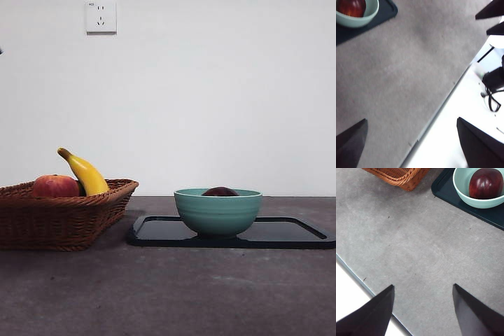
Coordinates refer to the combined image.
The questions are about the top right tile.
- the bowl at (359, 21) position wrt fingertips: left 108 mm, then up 76 mm, then forward 239 mm
